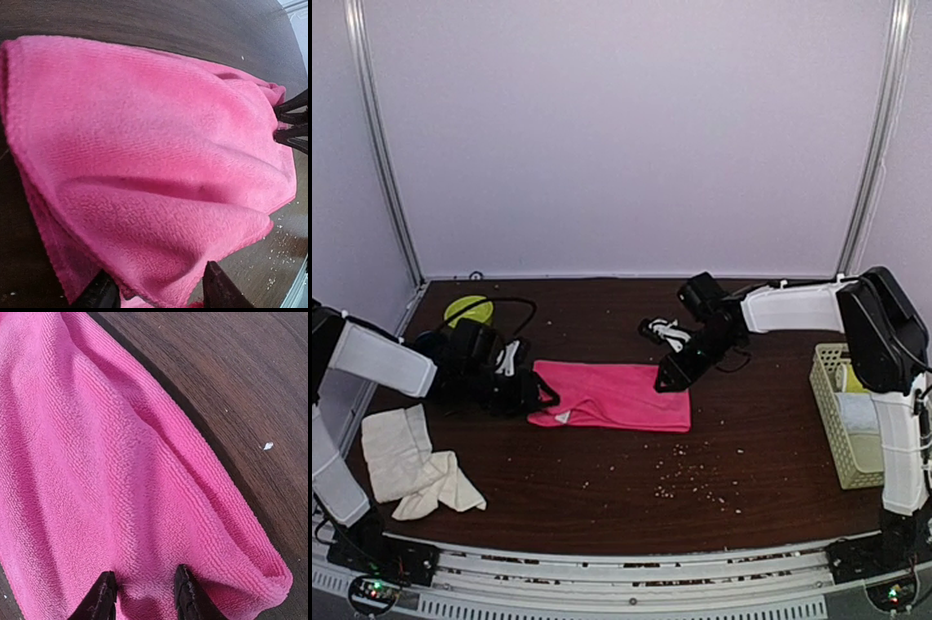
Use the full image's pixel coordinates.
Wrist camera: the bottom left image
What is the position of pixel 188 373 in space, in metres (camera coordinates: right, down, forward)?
(0.018, -0.048, 0.106)

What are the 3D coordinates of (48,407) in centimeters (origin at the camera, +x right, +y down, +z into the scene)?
(-5.1, -2.9, 9.5)

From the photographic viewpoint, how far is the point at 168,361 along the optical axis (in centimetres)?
10.9

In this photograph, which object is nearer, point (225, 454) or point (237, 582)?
point (237, 582)

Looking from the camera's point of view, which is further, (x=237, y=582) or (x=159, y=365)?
(x=159, y=365)

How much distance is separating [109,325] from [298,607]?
8.02 inches

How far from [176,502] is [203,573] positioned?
32 mm

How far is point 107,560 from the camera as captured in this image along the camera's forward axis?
0.093 metres

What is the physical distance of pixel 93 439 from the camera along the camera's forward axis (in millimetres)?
92

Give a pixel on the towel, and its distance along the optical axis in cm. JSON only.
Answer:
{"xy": [81, 459], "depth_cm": 9.4}

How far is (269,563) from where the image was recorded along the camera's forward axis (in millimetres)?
80

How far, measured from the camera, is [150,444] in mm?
90

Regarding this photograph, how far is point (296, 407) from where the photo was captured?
93 millimetres

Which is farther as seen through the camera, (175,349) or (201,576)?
(175,349)

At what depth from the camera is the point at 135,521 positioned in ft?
0.285

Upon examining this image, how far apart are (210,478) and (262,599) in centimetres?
5.8

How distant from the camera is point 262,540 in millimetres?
83

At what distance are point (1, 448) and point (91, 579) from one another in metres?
0.086
